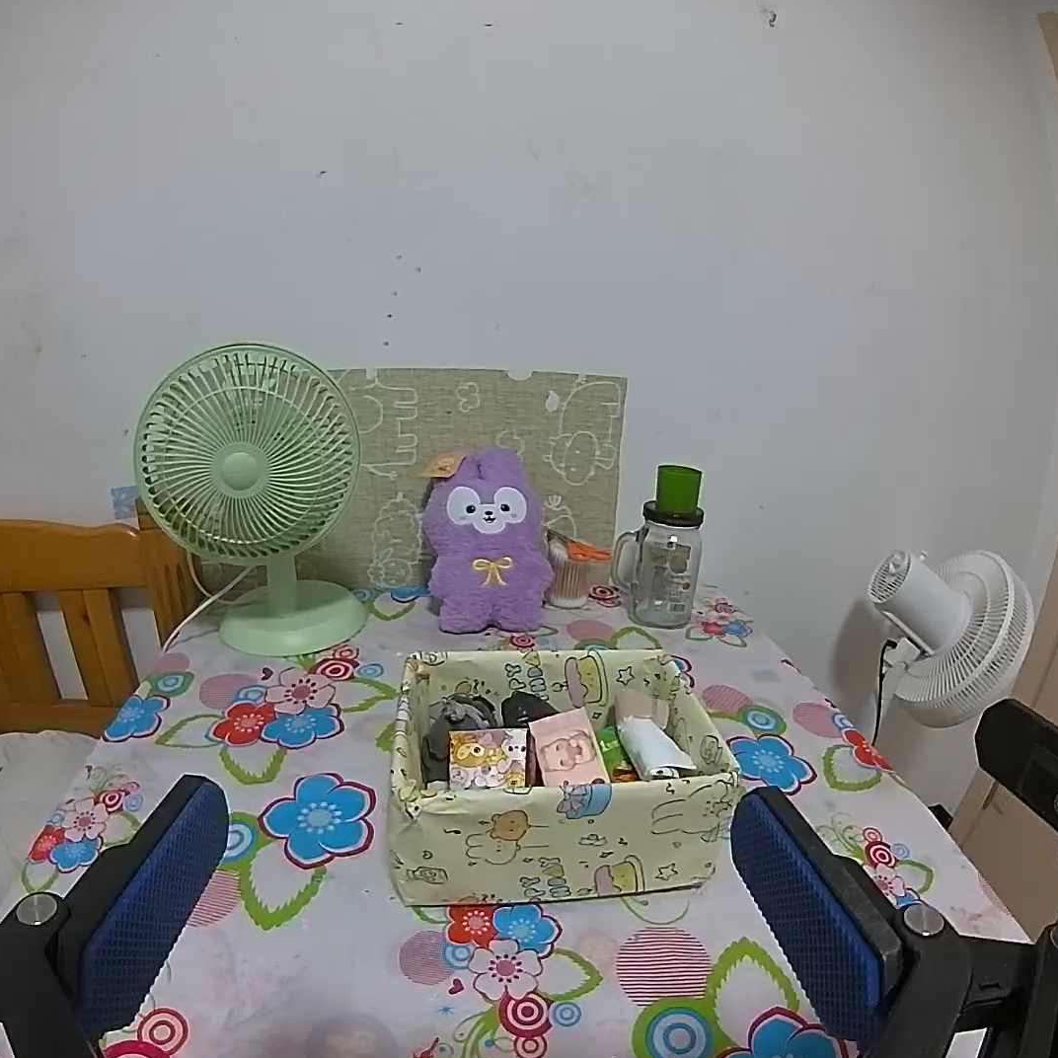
**Question:** Rotate the picture 270 degrees clockwise. Does the green desk fan end up above or below the purple plush toy?
**Answer:** below

**Question:** Turning the picture 90 degrees anticlockwise into portrait, which half would hold the green desk fan, the bottom or top?
**Answer:** bottom

**Question:** If the image were wrongly displayed as its mirror image, which way would one look from the purple plush toy to find the green lid, right or left?
**Answer:** left

